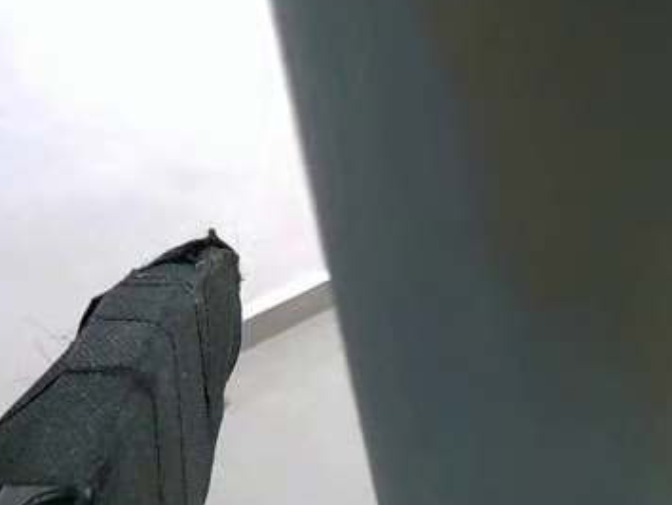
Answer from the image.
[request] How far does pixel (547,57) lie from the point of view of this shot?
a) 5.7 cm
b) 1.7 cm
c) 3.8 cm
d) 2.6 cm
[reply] a
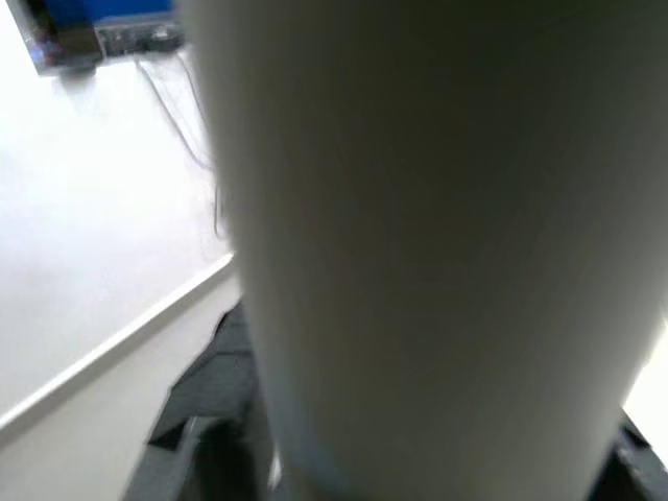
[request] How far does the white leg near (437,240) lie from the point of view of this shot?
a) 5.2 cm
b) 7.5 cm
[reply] a
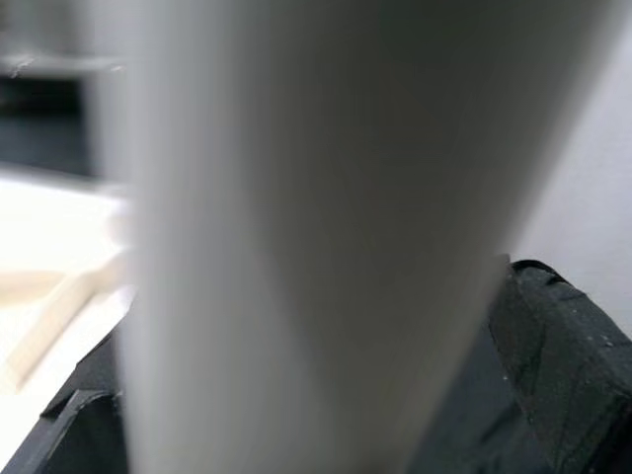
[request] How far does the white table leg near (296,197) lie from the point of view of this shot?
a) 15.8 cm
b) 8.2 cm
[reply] b
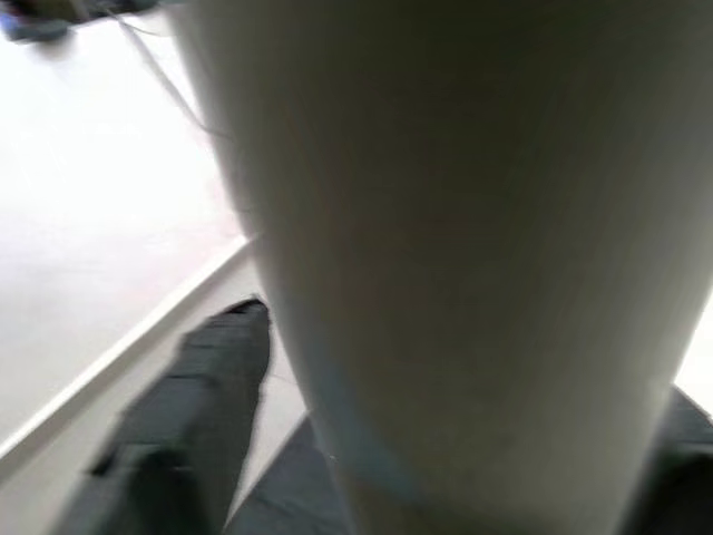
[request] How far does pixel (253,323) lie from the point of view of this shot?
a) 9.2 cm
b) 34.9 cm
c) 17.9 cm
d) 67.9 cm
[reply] a
